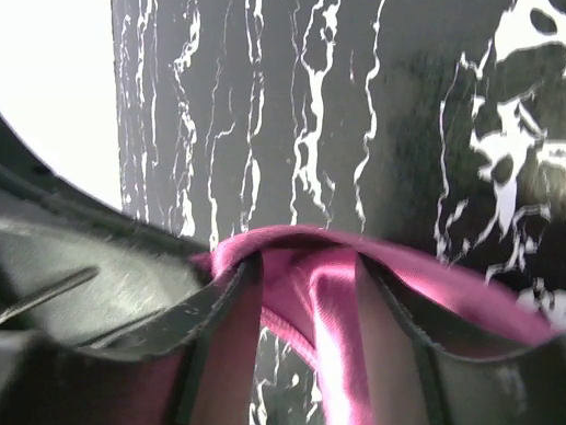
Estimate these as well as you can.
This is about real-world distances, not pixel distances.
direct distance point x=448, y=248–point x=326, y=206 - 2.7 inches.
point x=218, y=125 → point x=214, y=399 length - 9.4 inches.
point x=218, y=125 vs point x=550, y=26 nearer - Point x=550, y=26.
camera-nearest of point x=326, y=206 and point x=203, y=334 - Point x=203, y=334.
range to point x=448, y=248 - 5.9 inches.
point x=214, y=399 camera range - 3.1 inches.
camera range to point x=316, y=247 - 5.9 inches.
